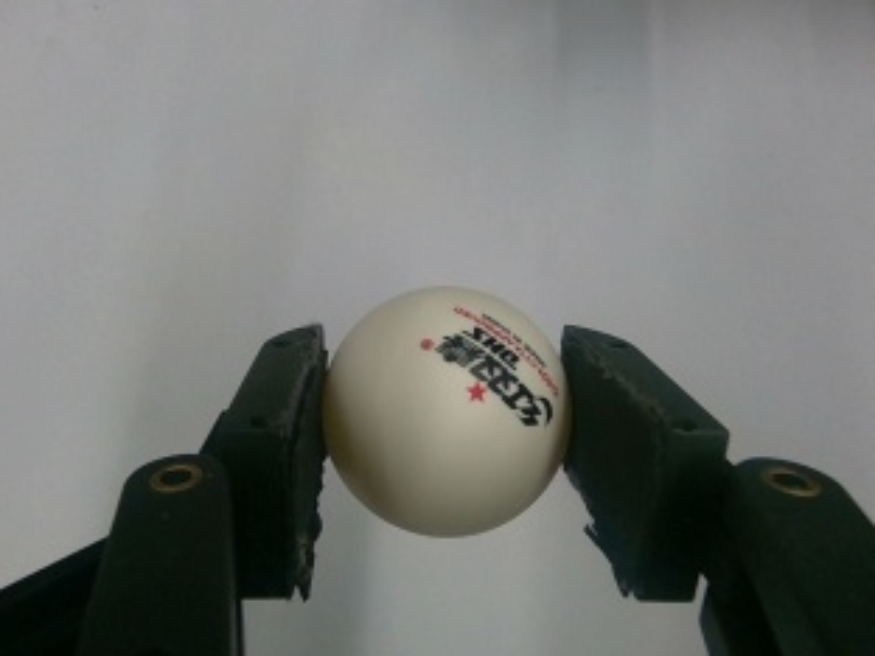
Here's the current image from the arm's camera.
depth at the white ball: 7.1 cm.
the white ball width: 3.2 cm.
